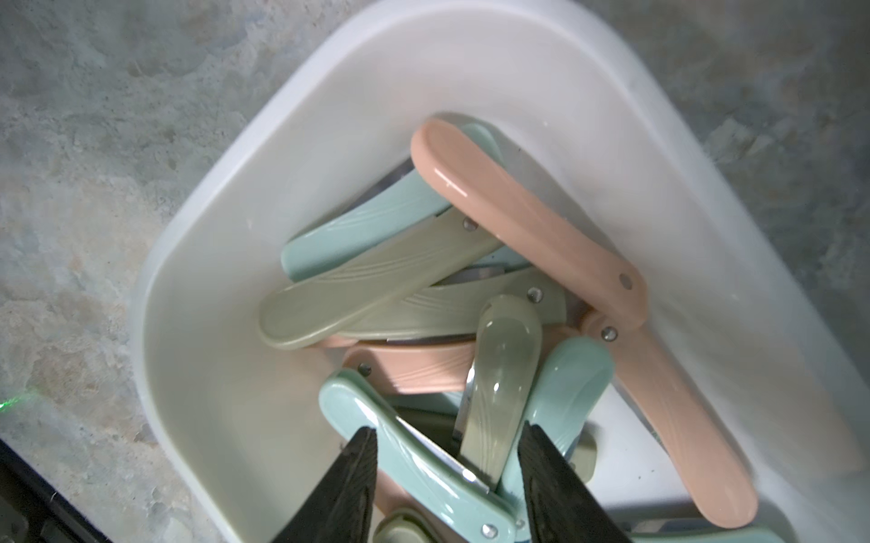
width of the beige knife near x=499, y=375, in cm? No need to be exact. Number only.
2
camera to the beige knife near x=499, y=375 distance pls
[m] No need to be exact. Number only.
0.11
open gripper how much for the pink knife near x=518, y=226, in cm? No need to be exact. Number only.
2
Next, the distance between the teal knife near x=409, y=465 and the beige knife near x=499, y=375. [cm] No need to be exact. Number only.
5
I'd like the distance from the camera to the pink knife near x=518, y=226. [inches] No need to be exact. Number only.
4
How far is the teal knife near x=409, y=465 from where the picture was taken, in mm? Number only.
120
